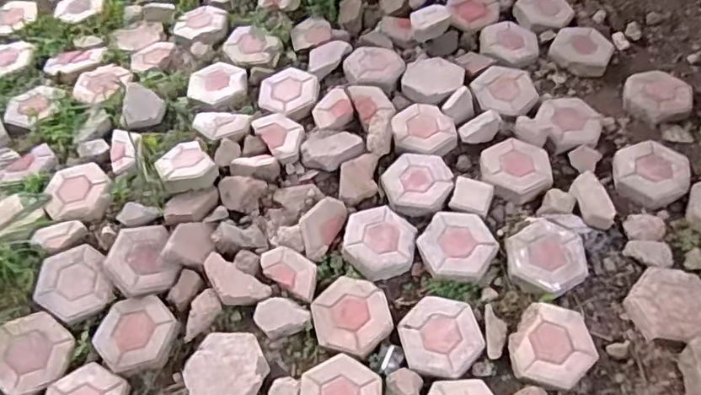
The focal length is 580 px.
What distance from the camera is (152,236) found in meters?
1.600

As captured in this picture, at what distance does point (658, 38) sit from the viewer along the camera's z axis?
1963mm

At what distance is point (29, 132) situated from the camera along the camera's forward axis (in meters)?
1.846

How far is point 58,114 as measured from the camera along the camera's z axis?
1870 mm

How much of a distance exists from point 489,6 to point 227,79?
0.949 meters

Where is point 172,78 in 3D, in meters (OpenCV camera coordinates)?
(-0.596, -0.396, 1.936)

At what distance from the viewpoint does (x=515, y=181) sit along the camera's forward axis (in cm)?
163.0

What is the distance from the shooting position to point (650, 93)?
180.4cm

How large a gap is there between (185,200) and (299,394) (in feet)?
2.100

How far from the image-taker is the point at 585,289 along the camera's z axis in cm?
150.4

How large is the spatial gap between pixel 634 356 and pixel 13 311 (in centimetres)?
157.1

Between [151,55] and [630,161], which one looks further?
[151,55]

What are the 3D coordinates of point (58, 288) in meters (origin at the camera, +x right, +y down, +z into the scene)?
(-0.778, 0.241, 1.541)

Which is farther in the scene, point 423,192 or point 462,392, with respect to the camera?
point 423,192

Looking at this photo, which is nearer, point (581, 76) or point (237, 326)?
point (237, 326)

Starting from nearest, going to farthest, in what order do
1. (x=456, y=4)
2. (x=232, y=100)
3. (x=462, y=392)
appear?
(x=462, y=392) < (x=232, y=100) < (x=456, y=4)

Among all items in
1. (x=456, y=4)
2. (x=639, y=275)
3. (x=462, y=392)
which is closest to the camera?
(x=462, y=392)

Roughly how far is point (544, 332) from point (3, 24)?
2.102 meters

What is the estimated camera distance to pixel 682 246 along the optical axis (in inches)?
60.44

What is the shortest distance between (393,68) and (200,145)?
666 mm

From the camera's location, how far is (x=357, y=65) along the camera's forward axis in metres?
1.926

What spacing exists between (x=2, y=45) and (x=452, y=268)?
5.752 feet

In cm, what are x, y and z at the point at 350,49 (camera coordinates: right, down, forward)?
(0.1, -50.3, 197.0)
